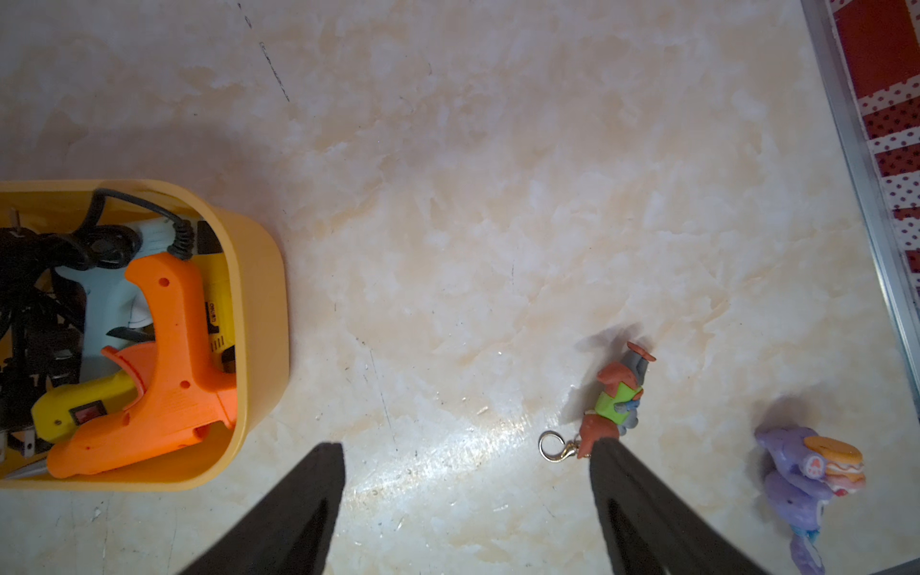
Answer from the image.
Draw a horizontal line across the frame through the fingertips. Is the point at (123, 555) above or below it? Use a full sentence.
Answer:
The point at (123, 555) appears below the fingertips in the frame.
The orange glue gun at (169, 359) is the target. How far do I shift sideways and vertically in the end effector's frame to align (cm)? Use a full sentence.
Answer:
Aligning the claw with the orange glue gun at (169, 359) in the end effector's frame takes 17.2cm to the left and 3.3cm down.
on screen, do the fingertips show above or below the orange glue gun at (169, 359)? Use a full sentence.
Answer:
The fingertips appear below the orange glue gun at (169, 359) in the picture.
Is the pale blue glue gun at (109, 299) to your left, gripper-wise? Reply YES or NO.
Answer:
YES
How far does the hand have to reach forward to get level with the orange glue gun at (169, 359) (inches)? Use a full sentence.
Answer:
The fingertips would draw level with the orange glue gun at (169, 359) after a forward move of 3.4in.
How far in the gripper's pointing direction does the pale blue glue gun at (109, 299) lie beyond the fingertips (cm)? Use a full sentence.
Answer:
Along where the gripper points, the separation between its tips and the pale blue glue gun at (109, 299) is 12.6cm.
